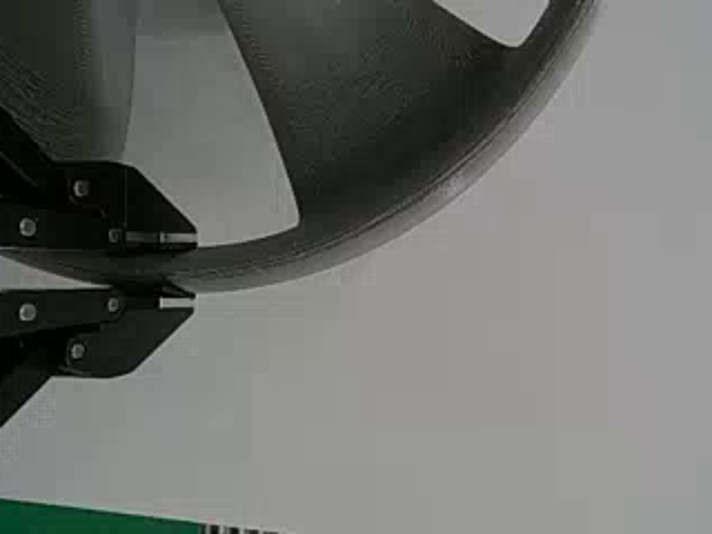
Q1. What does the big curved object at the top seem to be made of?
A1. Dark grey plastic or metal

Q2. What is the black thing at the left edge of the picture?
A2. A robot gripper

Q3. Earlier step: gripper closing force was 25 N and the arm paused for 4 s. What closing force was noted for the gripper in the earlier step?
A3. 25 N

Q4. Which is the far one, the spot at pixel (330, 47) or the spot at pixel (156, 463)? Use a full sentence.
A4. Between the spot at pixel (330, 47) and the spot at pixel (156, 463), the object deeper in the scene is the spot at pixel (156, 463).

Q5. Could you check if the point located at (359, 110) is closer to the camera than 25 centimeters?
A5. yes

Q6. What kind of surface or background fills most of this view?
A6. It is a plain, smooth, light grey surface.

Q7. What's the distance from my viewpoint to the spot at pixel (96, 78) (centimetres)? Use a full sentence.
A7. Along the camera's viewing axis, the spot at pixel (96, 78) is 17.5 centimeters out.

